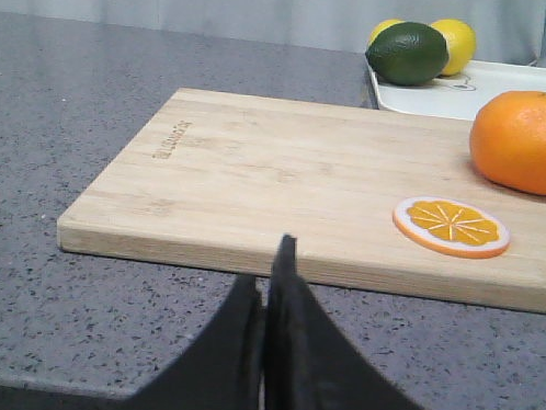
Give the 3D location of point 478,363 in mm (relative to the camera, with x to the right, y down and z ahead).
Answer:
(83, 64, 219)

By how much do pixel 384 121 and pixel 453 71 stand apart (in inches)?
10.16

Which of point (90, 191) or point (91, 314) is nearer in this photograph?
point (91, 314)

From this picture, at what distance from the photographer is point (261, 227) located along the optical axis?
0.269 m

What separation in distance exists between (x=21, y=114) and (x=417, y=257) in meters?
0.325

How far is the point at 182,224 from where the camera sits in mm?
264

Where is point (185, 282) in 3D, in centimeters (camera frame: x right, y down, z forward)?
(-4.0, 3.6, 24.9)

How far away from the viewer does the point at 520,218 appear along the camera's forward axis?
30.3 centimetres

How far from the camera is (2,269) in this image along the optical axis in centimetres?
24.7

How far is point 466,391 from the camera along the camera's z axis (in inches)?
8.08

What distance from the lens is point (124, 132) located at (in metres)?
0.407

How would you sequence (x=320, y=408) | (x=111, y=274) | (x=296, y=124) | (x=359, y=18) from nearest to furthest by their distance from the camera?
(x=320, y=408)
(x=111, y=274)
(x=296, y=124)
(x=359, y=18)

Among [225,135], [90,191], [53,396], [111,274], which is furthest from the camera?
[225,135]

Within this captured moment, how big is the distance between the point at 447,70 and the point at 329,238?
0.445 metres

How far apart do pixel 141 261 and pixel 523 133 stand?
0.742 ft

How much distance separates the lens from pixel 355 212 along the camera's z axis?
0.291 meters

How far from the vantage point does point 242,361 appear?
8.5 centimetres

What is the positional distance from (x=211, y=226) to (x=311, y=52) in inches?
20.61

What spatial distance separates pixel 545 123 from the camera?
310mm

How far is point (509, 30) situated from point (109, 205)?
0.654m

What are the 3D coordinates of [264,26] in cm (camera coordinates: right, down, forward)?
(-1.1, -24.9, 74.7)

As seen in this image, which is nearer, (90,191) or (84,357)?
(84,357)

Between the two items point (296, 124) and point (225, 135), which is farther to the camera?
point (296, 124)
